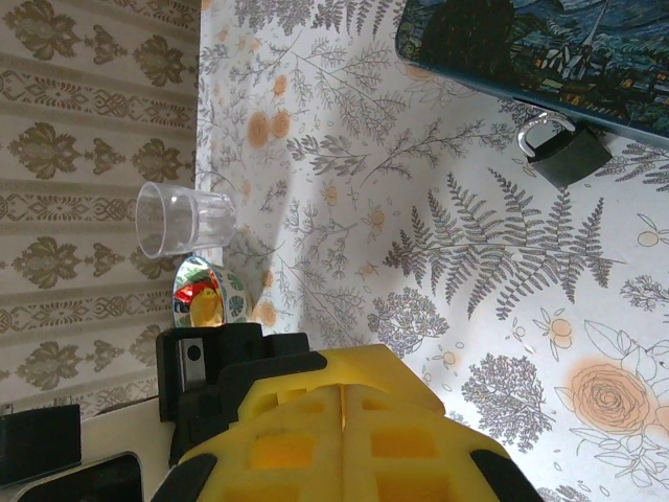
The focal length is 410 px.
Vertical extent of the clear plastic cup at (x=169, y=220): 8.9 cm.
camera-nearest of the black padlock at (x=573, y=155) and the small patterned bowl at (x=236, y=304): The black padlock.
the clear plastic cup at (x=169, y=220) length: 11.1 cm.
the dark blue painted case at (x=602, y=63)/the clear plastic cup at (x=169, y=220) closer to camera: The dark blue painted case.
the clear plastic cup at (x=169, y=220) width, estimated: 7.1 cm.
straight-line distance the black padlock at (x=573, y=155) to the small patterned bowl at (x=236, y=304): 33.5 cm.
